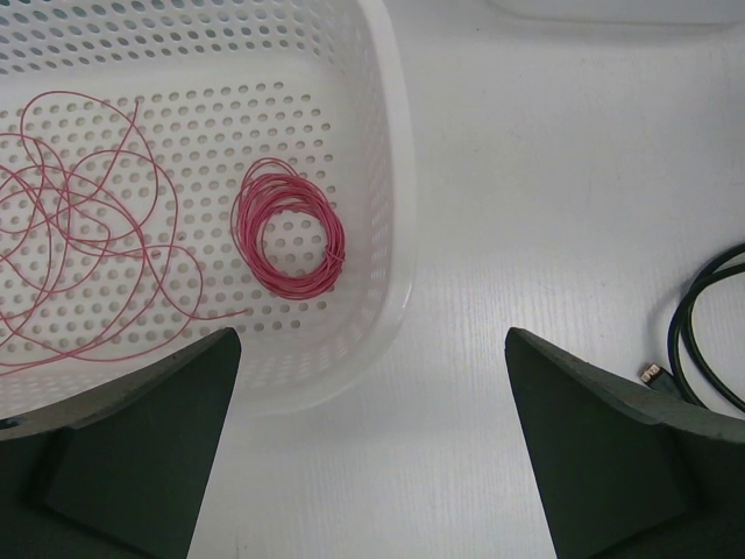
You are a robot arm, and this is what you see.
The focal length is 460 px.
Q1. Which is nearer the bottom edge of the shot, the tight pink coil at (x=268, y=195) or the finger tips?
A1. The finger tips are closer to the bottom edge than the tight pink coil at (x=268, y=195).

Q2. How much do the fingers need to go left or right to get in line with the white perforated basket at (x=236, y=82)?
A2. 9.2 cm left or so.

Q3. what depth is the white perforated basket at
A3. Depth: 30.6 cm.

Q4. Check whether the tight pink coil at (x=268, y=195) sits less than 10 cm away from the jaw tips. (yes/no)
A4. no

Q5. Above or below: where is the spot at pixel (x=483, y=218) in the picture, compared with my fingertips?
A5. The spot at pixel (x=483, y=218) appears above the fingertips in the picture.

